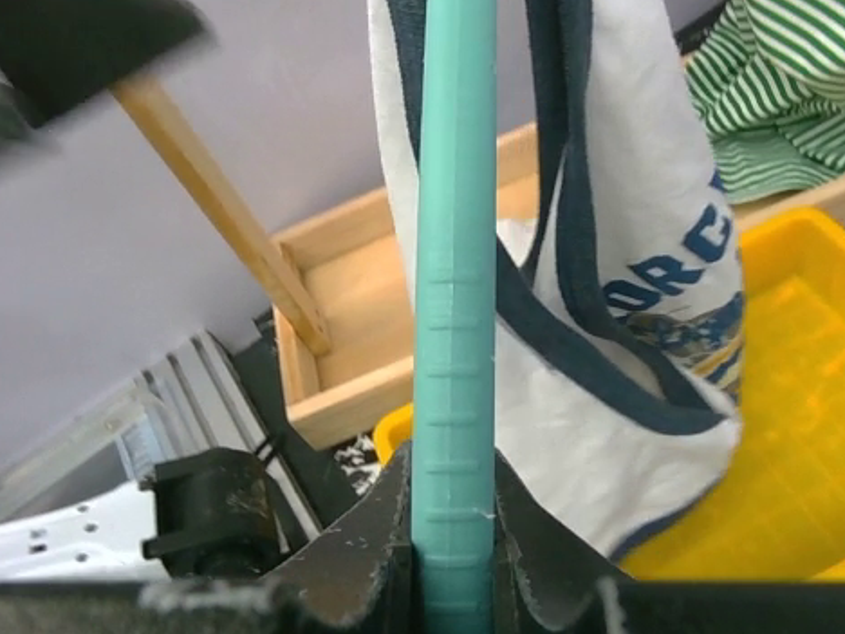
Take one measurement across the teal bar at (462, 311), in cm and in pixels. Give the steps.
True size ≈ 1.1 cm
Edges: (415, 311), (493, 312)
Apparent size = √((493 - 415)² + (312 - 311)²) = 78 px
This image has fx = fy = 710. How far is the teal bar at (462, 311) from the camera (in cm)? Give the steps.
Distance from the camera = focal length · true size / apparent size = 710 · 1.1 / 78 = 10.0 cm
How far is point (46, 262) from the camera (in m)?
0.617
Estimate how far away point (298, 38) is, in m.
0.618
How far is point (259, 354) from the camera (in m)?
0.718
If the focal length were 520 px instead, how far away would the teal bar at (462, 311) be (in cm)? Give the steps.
Distance from the camera = focal length · true size / apparent size = 520 · 1.1 / 78 = 7.3 cm
